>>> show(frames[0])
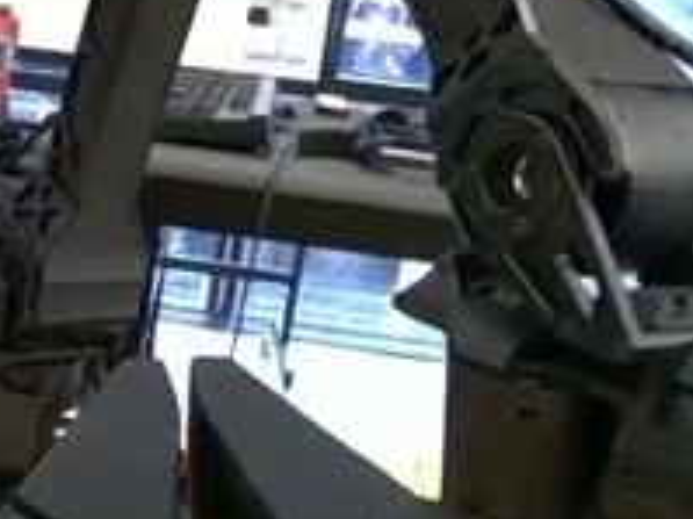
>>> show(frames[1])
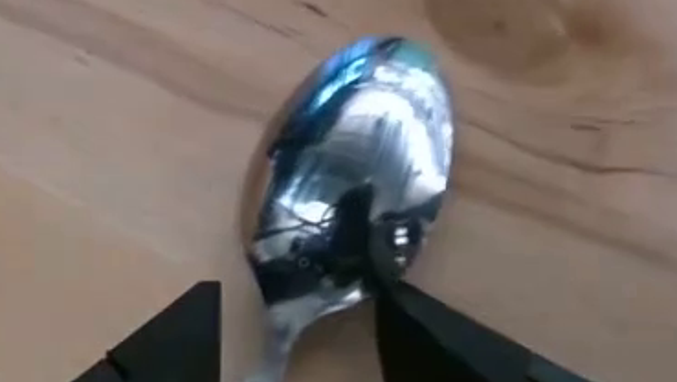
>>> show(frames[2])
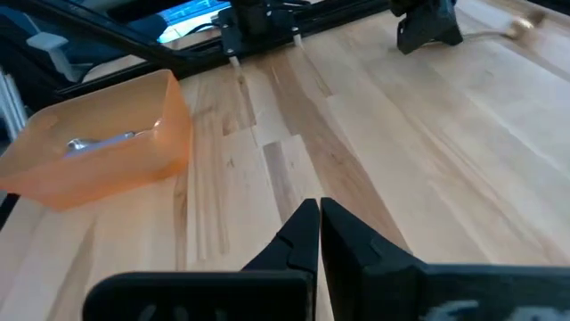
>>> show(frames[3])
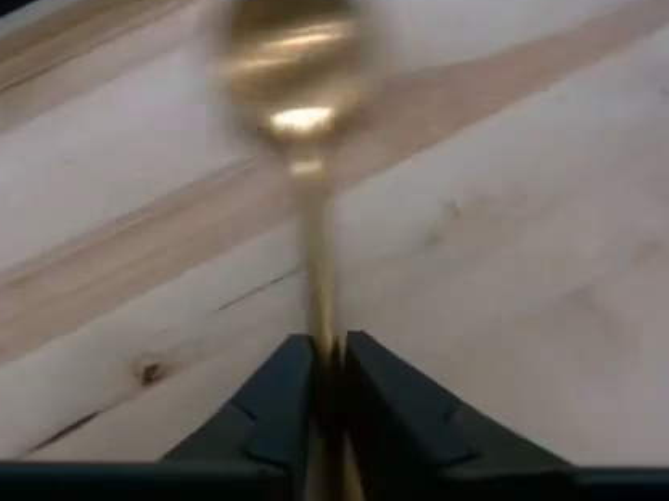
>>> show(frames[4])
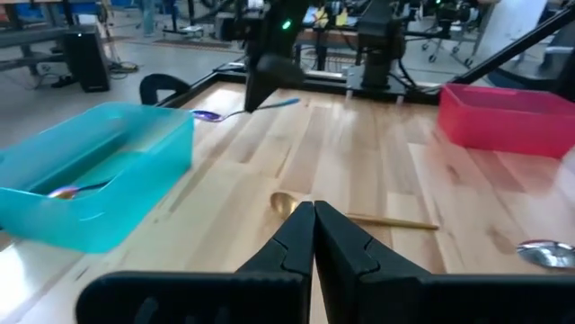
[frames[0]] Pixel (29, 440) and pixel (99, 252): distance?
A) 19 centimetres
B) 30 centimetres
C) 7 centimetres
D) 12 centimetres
D
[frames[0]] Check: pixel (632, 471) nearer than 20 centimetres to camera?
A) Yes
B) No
B
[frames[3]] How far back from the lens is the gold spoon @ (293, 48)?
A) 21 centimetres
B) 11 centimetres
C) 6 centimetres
B
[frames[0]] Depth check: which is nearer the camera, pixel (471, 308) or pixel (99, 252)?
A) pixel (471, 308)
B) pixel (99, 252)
A
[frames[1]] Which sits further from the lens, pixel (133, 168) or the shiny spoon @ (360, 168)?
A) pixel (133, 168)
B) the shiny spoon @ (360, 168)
A
